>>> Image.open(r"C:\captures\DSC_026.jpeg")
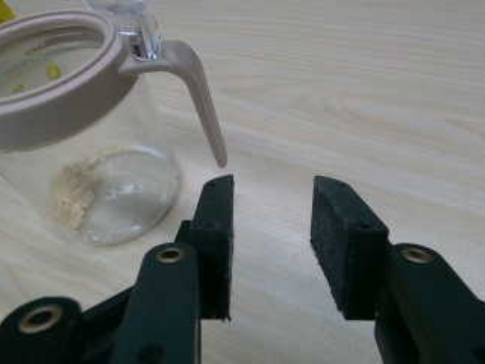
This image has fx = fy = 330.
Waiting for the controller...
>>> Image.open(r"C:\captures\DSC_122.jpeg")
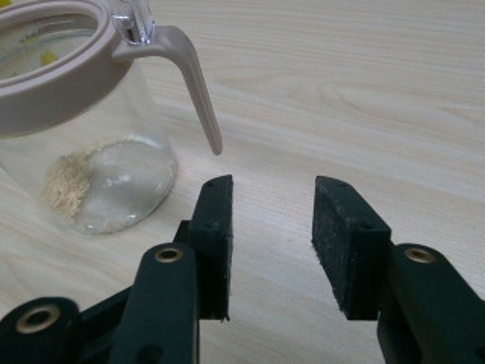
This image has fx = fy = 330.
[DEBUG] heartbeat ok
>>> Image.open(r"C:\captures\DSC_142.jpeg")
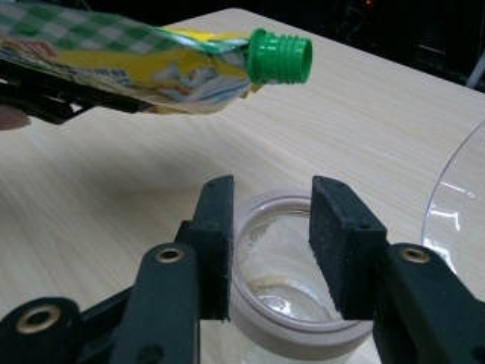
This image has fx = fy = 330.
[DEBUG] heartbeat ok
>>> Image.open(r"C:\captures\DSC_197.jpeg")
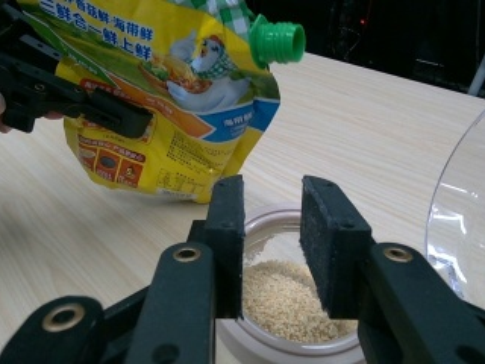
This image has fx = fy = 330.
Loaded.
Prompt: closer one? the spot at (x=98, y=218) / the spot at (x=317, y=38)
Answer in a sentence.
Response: It's the spot at (x=98, y=218).

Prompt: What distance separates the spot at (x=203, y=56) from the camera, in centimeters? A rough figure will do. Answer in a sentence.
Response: I'd estimate 19 centimeters.

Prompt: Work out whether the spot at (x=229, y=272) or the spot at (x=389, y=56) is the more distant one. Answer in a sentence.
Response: The more distant is the spot at (x=389, y=56).

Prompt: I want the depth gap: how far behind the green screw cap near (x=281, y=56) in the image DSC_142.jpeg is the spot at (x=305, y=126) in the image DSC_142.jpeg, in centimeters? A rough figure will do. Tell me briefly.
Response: Something like 27 centimeters.

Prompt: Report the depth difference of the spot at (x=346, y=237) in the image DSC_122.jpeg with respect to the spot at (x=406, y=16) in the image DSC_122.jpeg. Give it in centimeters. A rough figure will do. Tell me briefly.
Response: -22 centimeters, approximately.

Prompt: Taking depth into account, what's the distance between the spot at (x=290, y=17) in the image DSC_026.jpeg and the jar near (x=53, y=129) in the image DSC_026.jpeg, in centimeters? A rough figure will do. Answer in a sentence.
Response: It's about 28 centimeters.

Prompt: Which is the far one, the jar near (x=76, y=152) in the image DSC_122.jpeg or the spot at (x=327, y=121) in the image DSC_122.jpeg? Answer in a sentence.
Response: The spot at (x=327, y=121) in the image DSC_122.jpeg is further.

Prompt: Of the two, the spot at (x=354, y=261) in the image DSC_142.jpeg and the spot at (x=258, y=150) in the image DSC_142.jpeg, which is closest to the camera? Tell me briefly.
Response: Should be the spot at (x=354, y=261) in the image DSC_142.jpeg.

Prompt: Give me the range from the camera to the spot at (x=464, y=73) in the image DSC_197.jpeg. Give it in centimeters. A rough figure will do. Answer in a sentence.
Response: I'd say 168 centimeters.

